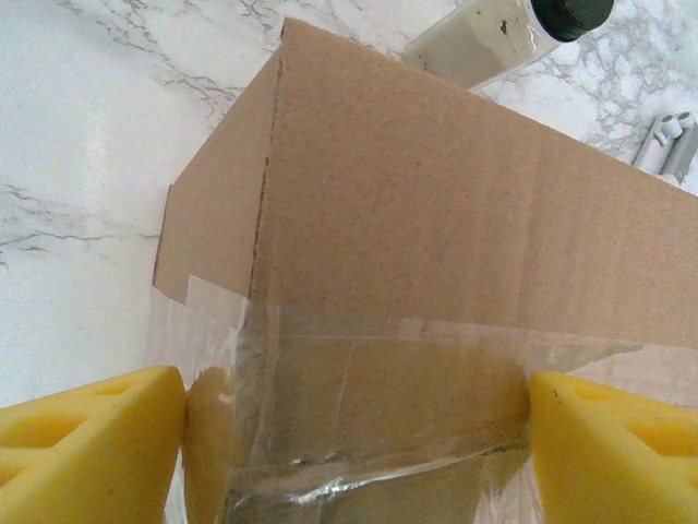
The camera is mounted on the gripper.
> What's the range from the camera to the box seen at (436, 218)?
About 0.074 metres
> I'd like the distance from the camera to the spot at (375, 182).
About 0.068 metres
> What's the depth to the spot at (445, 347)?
About 0.076 metres
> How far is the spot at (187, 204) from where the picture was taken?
About 0.135 metres
